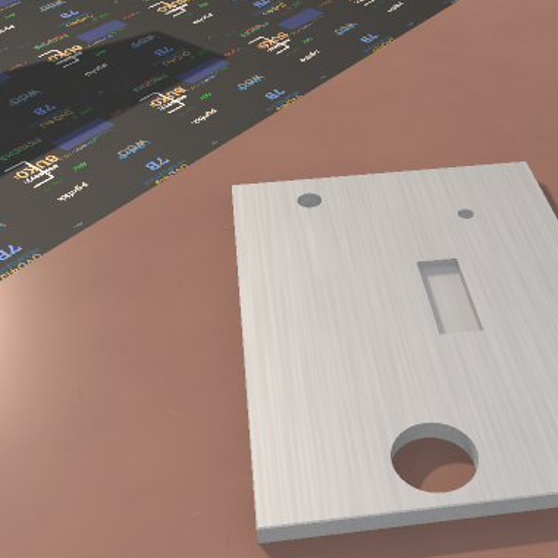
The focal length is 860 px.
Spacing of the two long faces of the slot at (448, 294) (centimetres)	1.8 centimeters
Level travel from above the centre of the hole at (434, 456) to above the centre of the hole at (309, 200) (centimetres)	16.0 centimeters
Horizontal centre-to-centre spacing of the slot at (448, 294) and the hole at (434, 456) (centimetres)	8.5 centimeters
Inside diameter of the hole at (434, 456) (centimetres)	3.0 centimeters
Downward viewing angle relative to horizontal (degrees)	40°
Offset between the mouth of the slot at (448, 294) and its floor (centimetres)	0.4 centimeters
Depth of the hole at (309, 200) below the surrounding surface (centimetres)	0.6 centimeters
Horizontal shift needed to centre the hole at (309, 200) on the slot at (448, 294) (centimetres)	9.1 centimeters
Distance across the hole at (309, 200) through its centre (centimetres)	1.2 centimeters
